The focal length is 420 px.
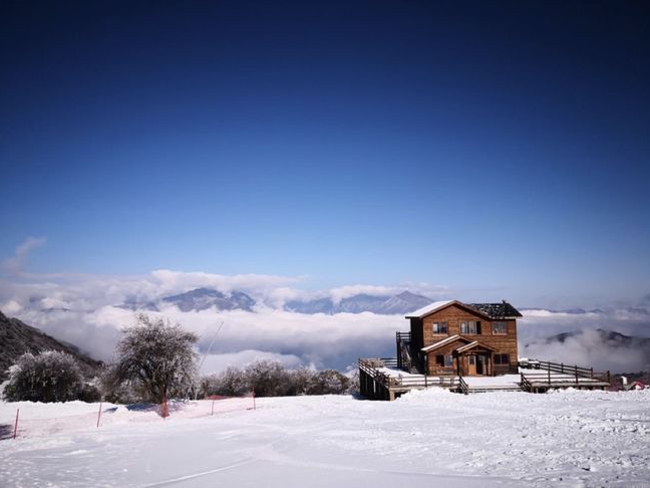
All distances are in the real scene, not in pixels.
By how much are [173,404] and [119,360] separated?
228 inches

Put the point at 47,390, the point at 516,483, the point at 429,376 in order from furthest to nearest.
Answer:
the point at 47,390 → the point at 429,376 → the point at 516,483

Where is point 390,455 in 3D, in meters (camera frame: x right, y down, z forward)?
(2.38, 7.64, 15.20)

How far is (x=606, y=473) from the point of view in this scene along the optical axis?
1113 cm

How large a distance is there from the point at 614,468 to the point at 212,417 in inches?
972

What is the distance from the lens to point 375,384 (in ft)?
139

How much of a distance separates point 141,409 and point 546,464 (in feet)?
103

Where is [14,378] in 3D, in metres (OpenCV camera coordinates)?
(-36.93, 15.97, 50.05)

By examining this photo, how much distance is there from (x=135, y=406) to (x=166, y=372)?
371 cm

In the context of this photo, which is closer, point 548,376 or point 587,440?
point 587,440

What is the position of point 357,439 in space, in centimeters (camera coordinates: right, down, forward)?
(144, 862, 1856)

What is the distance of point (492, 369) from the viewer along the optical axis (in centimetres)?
4461

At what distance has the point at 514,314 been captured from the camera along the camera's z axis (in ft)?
152

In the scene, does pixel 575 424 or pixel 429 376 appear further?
pixel 429 376

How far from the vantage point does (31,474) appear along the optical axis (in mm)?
14432

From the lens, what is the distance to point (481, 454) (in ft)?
47.0

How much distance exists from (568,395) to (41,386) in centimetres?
5627

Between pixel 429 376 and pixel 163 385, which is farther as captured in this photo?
pixel 429 376

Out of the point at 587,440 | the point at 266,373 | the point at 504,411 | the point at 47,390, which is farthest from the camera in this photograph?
the point at 266,373

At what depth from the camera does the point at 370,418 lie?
2463 centimetres

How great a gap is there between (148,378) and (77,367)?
2633 cm

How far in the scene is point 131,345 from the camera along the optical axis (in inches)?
1404

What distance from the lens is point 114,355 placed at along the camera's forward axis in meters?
35.9
